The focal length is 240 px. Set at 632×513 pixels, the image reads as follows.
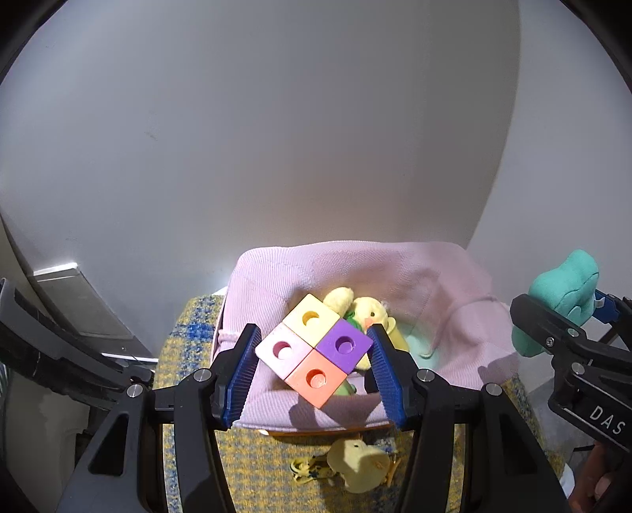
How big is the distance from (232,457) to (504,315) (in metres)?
0.36

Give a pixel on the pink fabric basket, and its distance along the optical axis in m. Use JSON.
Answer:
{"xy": [454, 276], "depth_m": 0.252}

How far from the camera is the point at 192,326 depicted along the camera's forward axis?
35.3 centimetres

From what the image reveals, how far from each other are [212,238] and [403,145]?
331 millimetres

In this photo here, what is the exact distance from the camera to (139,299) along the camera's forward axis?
45.1 centimetres

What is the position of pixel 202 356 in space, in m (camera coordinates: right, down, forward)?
(-0.170, 0.144, 0.316)

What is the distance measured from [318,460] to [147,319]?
0.53 m

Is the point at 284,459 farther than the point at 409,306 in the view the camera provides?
No

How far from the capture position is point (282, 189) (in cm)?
33.7

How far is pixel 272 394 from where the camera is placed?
0.16m

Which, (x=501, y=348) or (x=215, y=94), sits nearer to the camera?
(x=501, y=348)

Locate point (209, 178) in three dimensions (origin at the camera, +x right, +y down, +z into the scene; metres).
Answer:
(-0.150, -0.116, 0.306)

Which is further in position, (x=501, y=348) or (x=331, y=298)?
(x=331, y=298)

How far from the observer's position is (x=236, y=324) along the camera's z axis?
20.5 centimetres

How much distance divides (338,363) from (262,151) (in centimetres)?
28.9

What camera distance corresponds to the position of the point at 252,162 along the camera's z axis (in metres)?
0.30

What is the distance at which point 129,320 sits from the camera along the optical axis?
0.50 meters

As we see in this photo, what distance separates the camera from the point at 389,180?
0.34 meters

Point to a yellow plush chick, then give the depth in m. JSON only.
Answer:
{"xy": [371, 311], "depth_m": 0.286}
